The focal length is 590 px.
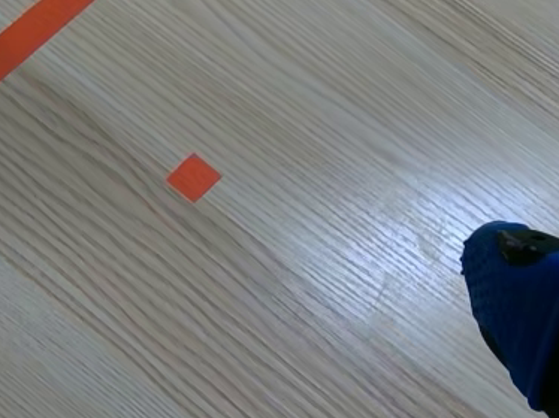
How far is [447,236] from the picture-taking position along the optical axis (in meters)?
0.31

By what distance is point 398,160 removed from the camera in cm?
31.8

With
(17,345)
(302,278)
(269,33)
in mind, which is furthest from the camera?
(269,33)

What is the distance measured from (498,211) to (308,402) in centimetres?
14.7

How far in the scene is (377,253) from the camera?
0.982 ft

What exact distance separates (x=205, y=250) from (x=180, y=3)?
14.2 centimetres

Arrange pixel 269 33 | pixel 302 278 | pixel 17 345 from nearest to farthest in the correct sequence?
pixel 17 345 < pixel 302 278 < pixel 269 33

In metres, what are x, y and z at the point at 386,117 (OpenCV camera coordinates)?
(0.059, -0.051, 0.325)

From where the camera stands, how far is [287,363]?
274mm

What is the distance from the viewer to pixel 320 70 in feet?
1.08

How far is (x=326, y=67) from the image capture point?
329 millimetres

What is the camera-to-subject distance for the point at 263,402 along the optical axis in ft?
0.87

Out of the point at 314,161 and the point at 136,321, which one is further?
the point at 314,161

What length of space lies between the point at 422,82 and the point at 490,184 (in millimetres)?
70

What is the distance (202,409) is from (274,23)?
211 millimetres

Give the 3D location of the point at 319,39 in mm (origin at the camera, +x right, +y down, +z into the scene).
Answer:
(23, -96, 335)

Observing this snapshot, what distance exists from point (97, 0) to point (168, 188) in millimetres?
115

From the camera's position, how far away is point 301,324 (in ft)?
0.92

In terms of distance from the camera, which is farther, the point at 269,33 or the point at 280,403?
the point at 269,33

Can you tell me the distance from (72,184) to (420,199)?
17.8 cm

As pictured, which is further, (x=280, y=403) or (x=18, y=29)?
(x=18, y=29)

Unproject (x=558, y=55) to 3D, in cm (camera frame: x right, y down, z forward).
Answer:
(17.1, -9.4, 35.9)

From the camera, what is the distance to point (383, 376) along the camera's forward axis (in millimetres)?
279
